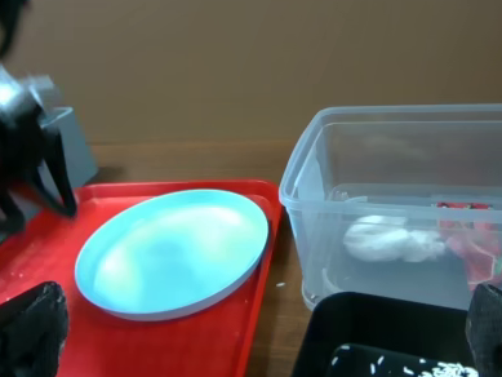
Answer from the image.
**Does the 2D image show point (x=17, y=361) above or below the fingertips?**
below

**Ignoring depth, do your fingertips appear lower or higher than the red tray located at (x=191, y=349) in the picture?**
higher

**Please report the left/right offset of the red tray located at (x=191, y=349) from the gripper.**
5.7 centimeters left

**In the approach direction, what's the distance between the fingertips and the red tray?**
about 14.7 centimeters

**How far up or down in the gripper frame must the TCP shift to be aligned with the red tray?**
19.1 centimeters down

